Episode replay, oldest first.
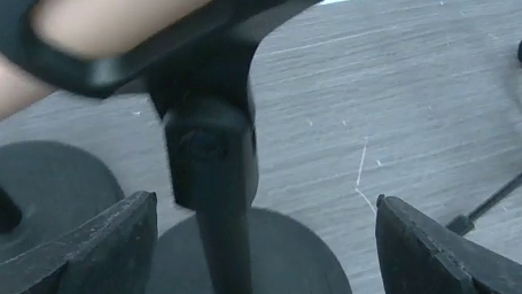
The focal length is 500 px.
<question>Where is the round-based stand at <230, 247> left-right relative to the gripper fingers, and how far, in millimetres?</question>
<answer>12 millimeters left</answer>
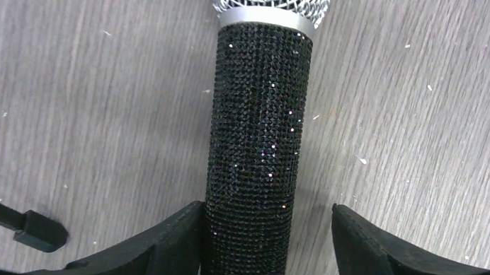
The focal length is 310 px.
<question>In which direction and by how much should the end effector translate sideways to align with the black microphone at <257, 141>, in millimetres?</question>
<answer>3 millimeters left</answer>
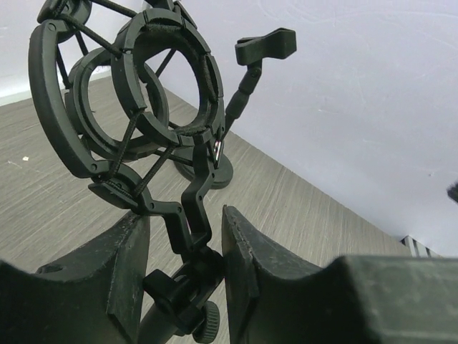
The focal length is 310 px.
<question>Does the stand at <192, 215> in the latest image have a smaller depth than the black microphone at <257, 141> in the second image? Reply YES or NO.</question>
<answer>NO</answer>
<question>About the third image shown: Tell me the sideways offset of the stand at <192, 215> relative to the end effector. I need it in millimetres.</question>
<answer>4 millimeters right</answer>
